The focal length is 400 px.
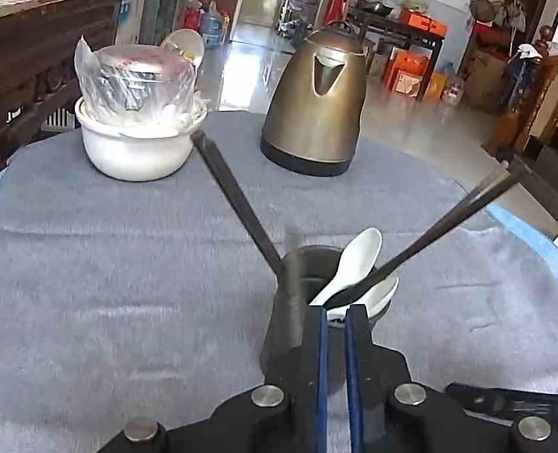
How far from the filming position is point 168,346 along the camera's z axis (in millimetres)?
302

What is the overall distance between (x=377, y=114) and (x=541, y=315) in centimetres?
266.8

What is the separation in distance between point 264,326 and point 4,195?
337mm

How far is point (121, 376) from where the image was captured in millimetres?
268

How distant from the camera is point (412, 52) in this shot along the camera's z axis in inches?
143.02

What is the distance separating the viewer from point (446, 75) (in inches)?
149.26

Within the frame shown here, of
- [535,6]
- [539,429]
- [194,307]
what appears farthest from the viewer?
[535,6]

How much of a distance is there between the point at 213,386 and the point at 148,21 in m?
2.64

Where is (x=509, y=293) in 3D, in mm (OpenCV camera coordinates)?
(287, 87, 441)

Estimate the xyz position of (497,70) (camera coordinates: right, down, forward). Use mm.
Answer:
(2360, -1722, 3686)

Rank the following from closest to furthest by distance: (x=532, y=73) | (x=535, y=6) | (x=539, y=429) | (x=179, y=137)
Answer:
(x=539, y=429)
(x=179, y=137)
(x=532, y=73)
(x=535, y=6)

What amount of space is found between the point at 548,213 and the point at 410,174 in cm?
203.4

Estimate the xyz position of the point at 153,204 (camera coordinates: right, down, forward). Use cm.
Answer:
(-14.5, -2.4, 44.8)

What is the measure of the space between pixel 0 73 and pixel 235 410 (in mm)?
561

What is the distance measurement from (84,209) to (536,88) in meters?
3.00

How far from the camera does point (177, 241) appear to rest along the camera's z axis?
40.7 cm

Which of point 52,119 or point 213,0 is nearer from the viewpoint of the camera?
point 52,119

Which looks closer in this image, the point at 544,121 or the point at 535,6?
the point at 544,121

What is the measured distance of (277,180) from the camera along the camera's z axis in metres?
0.55

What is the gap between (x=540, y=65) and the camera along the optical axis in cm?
225.2

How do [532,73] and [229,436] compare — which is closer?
[229,436]

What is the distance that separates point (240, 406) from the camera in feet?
0.26

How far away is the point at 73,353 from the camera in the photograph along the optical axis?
271mm
